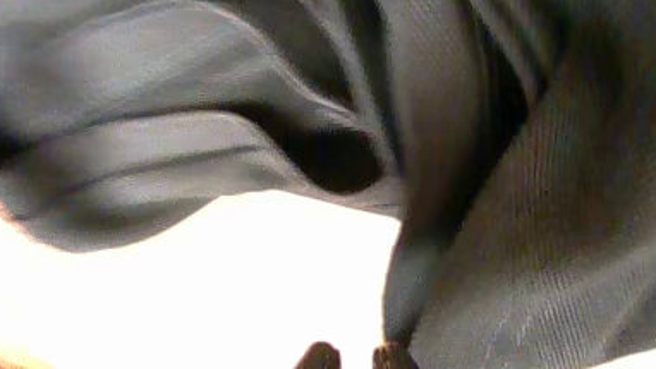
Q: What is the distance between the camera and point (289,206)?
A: roughly 194 millimeters
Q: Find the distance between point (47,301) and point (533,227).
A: roughly 291 millimeters
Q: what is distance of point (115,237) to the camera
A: roughly 165 millimeters
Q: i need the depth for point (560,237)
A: roughly 112 millimeters
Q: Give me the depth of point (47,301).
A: roughly 319 millimeters
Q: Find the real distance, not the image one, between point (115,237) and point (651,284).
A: roughly 140 millimeters
